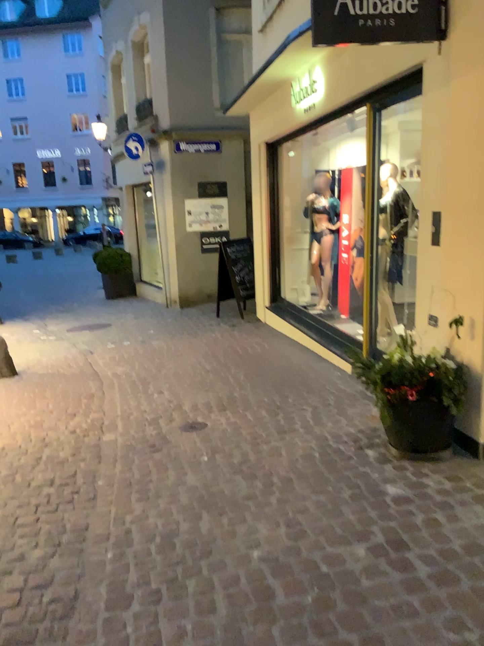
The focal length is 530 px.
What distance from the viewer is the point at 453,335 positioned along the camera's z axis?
314 cm

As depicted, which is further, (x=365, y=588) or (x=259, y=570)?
(x=259, y=570)

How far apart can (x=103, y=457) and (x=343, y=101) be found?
133 inches

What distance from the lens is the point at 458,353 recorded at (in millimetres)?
3104

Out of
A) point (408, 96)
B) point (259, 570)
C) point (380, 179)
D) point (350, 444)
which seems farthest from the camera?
point (380, 179)

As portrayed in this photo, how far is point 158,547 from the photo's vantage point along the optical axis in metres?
2.32

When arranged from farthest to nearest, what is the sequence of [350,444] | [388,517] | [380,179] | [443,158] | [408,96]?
[380,179] > [408,96] > [350,444] > [443,158] > [388,517]

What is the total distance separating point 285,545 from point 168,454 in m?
1.24

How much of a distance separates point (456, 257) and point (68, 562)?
2.50 meters

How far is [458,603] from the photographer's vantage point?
1852 millimetres

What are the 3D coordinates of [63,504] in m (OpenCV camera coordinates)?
(-0.91, 0.97, 2.75)

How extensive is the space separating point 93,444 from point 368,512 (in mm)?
1903

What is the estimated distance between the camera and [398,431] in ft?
10.0

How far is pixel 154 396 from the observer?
4555 mm

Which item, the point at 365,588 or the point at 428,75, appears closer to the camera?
the point at 365,588

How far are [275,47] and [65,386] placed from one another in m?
3.62

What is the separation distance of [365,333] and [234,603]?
3060 millimetres

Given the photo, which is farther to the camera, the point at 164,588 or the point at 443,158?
the point at 443,158

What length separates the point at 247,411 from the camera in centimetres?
402

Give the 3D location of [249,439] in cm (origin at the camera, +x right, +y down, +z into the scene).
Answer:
(6, 80, 347)

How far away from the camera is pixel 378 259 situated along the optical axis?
438 centimetres

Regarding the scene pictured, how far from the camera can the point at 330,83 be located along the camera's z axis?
4.49 meters

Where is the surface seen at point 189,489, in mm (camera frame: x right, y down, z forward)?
(-275, 921, 2836)
